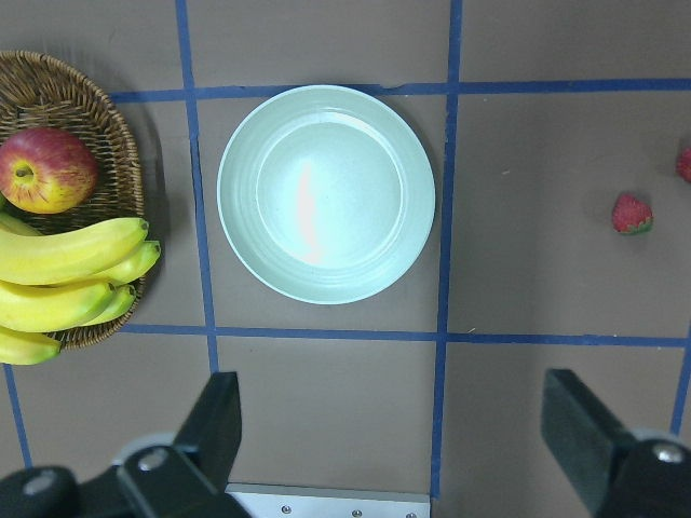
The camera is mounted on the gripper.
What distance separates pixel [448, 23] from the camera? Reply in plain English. The range from the camera to pixel [448, 23] is 0.430 m.
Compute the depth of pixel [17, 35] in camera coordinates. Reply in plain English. In camera coordinates, pixel [17, 35] has a depth of 0.466 m.
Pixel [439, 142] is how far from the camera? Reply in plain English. The estimated depth of pixel [439, 142] from the camera is 0.456 m.
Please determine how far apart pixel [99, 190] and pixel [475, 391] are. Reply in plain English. The real-world distance between pixel [99, 190] and pixel [475, 391] is approximately 0.428 m.
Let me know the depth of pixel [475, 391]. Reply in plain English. The distance between the lens and pixel [475, 391] is 0.520 m.
